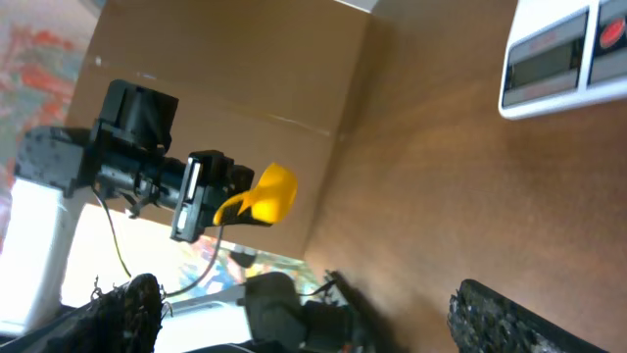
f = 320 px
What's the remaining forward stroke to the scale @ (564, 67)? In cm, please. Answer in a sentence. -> Along where the gripper points, the separation between its tips and the scale is 15.4 cm.
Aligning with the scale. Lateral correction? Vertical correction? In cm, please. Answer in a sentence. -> In its own frame, the gripper should go toward the scale by 17.1 cm to the right and 5.0 cm up.
